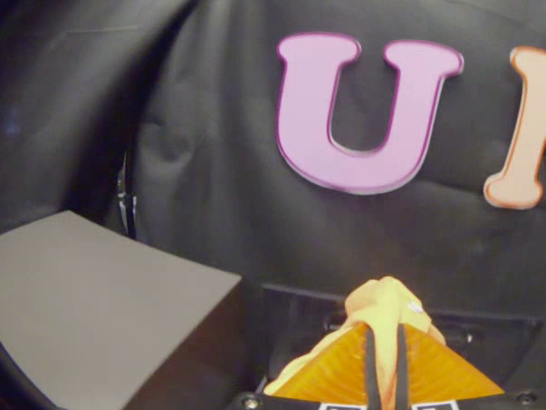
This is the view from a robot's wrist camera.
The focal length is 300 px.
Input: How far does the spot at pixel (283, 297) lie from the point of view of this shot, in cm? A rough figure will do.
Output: Depth: 33 cm.
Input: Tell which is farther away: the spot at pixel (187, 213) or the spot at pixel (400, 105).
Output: Probably the spot at pixel (187, 213).
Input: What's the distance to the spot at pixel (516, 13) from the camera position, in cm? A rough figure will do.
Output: Maybe 27 cm.
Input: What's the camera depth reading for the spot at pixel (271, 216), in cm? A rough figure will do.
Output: Roughly 57 cm.
